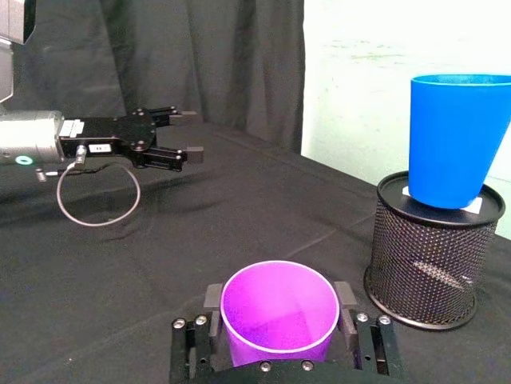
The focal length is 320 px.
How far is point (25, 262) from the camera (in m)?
0.333
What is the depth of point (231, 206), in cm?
43.8
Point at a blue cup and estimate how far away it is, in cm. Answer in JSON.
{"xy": [460, 141], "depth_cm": 18.7}
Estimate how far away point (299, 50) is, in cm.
86.4
